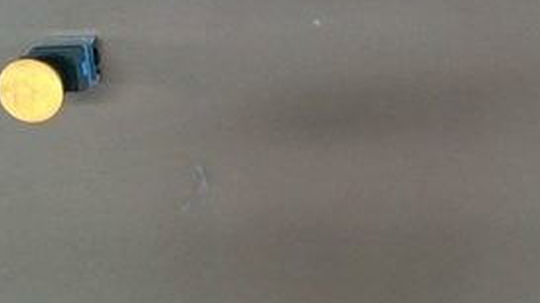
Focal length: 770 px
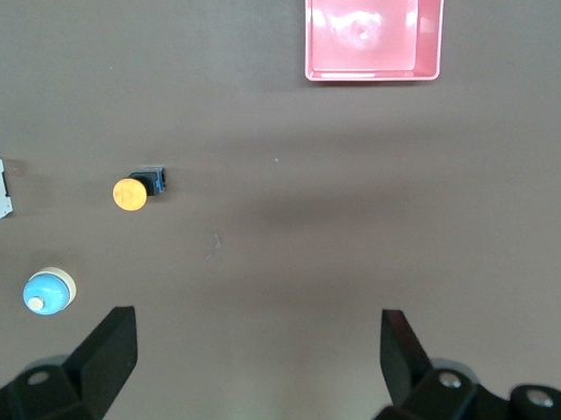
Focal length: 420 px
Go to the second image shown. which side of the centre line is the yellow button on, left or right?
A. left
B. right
A

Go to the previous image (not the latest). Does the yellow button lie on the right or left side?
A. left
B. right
A

